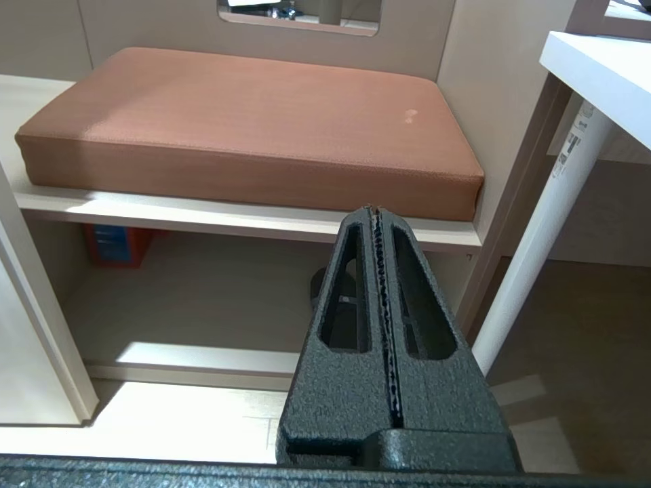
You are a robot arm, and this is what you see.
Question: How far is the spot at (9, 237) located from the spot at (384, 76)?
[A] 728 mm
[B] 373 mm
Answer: [A]

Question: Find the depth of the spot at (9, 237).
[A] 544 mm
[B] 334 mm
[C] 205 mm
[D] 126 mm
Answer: [A]

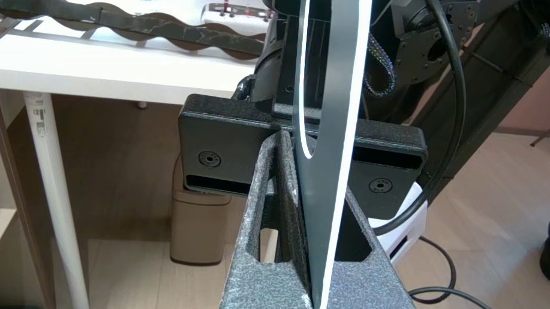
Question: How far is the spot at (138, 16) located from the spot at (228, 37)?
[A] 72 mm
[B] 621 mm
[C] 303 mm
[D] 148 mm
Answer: [D]

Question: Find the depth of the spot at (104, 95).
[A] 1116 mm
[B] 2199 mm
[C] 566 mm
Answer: [C]

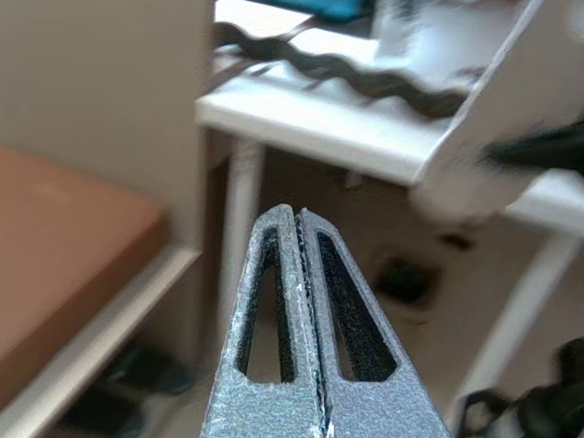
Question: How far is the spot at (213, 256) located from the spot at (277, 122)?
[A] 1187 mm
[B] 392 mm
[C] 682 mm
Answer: [B]

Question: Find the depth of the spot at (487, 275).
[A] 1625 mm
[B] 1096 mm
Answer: [A]

